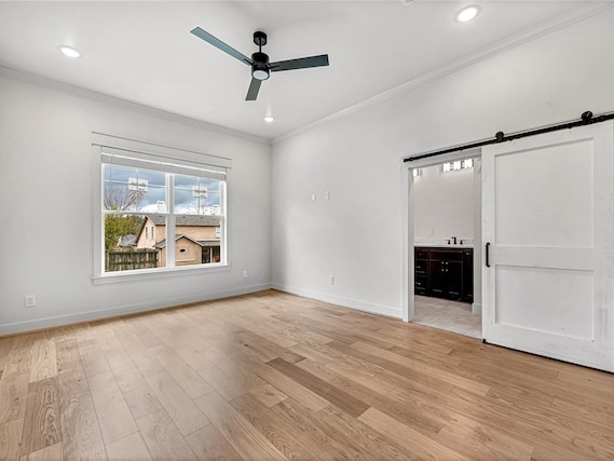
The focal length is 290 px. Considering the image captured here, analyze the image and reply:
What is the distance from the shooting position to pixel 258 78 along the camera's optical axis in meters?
2.79

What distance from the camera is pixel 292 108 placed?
436cm

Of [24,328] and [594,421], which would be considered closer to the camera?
[594,421]

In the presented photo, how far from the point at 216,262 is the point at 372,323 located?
3.01m

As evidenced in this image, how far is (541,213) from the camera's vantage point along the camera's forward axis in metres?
2.64

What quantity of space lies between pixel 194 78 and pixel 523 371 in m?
4.52

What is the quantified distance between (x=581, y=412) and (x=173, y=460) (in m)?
2.43

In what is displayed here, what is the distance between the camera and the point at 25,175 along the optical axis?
342 centimetres

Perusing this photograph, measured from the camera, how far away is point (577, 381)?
2162mm

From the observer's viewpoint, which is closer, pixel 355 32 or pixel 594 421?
pixel 594 421

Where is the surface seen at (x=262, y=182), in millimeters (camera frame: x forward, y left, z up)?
(5791, 888, 958)

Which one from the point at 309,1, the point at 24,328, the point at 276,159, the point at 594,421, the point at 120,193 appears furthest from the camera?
the point at 276,159

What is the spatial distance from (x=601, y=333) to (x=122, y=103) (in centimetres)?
594

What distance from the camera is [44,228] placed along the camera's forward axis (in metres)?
3.53

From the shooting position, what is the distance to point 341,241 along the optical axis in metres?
4.54

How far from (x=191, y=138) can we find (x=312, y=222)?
247 centimetres

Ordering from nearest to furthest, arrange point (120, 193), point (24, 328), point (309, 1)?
point (309, 1) → point (24, 328) → point (120, 193)

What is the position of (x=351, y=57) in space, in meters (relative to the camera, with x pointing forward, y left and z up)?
(3.10, -0.48, 1.88)

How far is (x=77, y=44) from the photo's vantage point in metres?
2.87

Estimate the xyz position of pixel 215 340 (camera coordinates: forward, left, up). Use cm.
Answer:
(309, 98, -118)

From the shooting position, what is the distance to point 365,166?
4.19 meters

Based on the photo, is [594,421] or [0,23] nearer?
[594,421]

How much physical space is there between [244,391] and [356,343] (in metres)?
1.31
